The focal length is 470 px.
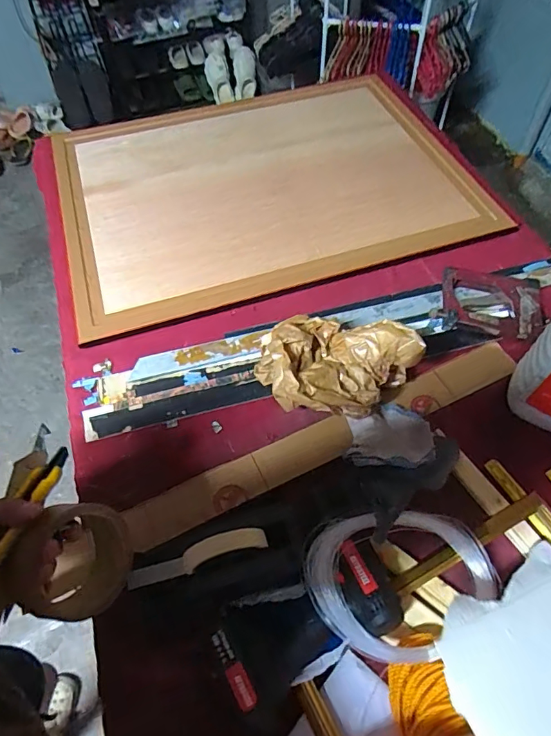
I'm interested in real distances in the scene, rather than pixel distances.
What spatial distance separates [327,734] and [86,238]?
0.879 m

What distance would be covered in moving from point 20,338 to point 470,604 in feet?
5.780

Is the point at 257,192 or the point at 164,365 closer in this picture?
the point at 164,365

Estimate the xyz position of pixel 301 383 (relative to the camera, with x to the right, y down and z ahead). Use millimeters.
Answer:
(34, 20, 602)

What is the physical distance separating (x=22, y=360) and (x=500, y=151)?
235.1cm

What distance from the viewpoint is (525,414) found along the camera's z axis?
2.237 ft

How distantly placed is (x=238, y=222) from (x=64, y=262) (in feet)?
1.104

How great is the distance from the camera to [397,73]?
6.061ft

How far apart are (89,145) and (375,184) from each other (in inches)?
25.94

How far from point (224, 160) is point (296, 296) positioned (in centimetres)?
40.3

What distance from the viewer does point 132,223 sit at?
92.9cm

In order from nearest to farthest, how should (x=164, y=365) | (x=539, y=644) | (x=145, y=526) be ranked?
(x=539, y=644), (x=145, y=526), (x=164, y=365)

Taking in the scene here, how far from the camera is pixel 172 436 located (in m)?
0.689

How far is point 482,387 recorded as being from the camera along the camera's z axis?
734 mm

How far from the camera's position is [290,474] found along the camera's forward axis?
2.099ft

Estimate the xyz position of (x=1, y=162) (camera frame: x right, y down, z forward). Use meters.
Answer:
(-1.392, -1.042, 2.365)

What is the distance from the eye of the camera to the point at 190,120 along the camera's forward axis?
113.2 cm

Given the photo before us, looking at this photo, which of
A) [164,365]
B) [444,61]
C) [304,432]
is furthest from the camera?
[444,61]

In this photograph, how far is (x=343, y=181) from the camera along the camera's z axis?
3.156 ft

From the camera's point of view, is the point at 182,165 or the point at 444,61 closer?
the point at 182,165

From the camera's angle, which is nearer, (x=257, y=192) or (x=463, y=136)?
(x=257, y=192)

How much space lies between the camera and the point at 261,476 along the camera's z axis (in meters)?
0.640

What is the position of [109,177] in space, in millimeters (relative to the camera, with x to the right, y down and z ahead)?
(-361, -412, 1009)
